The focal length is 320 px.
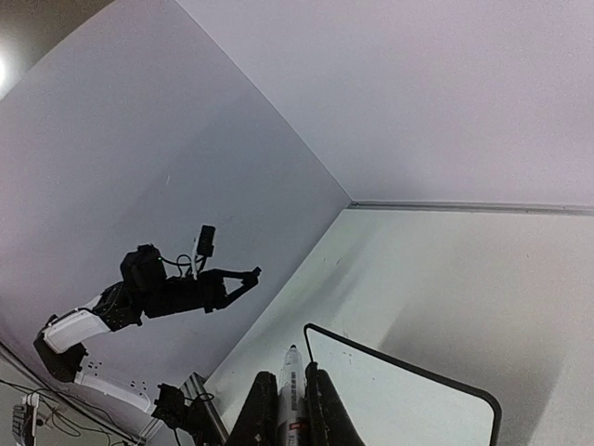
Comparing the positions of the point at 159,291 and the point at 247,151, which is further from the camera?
the point at 247,151

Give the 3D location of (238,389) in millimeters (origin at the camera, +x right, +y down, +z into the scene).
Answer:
(-133, 418, 731)

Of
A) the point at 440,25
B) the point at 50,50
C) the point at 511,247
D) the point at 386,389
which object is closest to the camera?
the point at 386,389

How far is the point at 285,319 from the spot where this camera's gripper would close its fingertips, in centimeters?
75.9

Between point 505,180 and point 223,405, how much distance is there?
83.7cm

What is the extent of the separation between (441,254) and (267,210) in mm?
519

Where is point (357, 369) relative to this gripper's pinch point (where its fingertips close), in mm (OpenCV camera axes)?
(78, 122, 257)

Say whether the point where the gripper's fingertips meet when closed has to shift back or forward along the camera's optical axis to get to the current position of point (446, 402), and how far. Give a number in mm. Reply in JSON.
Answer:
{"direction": "forward", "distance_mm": 139}

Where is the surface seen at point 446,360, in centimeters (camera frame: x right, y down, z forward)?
(24.9, 21.6, 43.8)

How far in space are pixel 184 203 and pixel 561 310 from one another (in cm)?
86.0

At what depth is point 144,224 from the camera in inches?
30.81

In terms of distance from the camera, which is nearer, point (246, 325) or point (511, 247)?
point (511, 247)

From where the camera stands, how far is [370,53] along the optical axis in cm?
53.8

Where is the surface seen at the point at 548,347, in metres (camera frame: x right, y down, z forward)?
(0.361, 0.171, 0.325)

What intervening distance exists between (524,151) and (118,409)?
117.9cm

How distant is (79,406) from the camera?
66.9cm

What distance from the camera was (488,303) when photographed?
1.482 ft

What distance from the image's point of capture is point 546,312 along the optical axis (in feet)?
1.18

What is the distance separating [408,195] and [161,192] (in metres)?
0.67

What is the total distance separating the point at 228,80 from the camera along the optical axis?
34.13 inches

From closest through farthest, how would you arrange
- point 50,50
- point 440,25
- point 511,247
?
point 440,25 < point 511,247 < point 50,50

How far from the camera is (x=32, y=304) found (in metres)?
0.64

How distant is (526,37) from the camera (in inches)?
12.04

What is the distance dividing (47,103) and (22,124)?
0.289 feet

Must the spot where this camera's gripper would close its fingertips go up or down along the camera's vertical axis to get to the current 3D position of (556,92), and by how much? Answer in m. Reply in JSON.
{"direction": "up", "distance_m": 0.246}

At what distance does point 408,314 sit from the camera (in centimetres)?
56.4

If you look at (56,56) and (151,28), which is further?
(151,28)
